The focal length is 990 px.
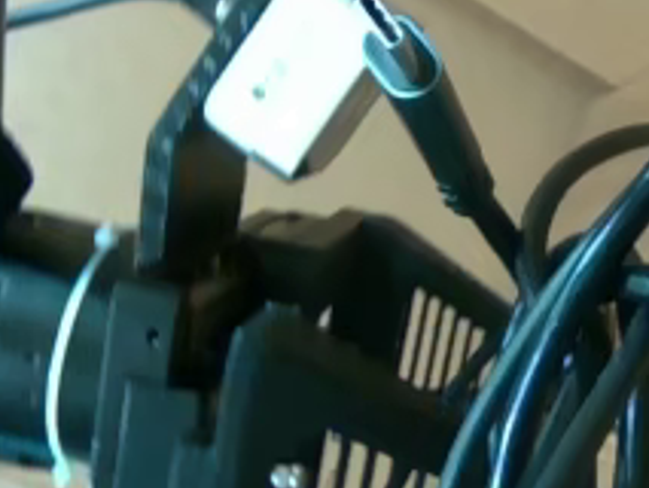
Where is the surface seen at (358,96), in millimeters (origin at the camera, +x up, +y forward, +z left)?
(30, 208, -8)

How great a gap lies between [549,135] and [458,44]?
142 millimetres

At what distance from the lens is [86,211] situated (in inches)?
39.64

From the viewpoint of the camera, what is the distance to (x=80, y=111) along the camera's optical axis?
1.02 metres

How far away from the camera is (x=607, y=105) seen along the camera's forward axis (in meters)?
1.02

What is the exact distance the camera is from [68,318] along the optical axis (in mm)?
223

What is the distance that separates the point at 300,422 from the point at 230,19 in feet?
0.28

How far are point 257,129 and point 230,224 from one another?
0.108ft

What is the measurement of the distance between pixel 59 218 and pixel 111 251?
2.2 cm

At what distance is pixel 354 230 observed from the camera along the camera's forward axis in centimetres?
26.8

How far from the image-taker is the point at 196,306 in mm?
198

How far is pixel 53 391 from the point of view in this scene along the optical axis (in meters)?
0.22

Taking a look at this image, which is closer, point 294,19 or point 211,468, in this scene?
point 211,468

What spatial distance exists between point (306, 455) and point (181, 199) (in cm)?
6.6

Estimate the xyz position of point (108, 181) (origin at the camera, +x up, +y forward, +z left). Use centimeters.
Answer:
(5.9, 101.3, 20.3)

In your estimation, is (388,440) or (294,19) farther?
(294,19)

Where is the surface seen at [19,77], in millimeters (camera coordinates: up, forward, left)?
(157, 1013, 282)

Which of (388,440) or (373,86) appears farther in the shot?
(373,86)

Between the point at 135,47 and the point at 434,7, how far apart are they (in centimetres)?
31.1

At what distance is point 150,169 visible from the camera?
0.21 m

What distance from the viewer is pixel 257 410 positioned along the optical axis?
17.3cm
